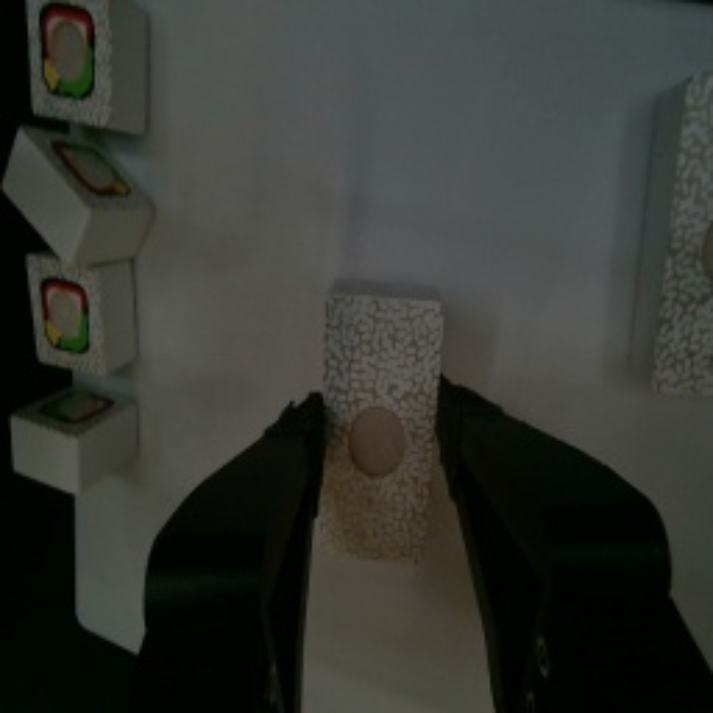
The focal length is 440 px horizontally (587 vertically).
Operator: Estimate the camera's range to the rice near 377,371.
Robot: Around 0.133 meters.
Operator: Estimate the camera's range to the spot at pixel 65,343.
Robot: Around 0.195 meters.
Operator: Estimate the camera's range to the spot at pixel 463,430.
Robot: Around 0.112 meters.
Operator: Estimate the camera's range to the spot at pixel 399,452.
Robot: Around 0.138 meters.
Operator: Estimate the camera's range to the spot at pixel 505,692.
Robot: Around 0.099 meters.
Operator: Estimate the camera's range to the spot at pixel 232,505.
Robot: Around 0.081 meters.
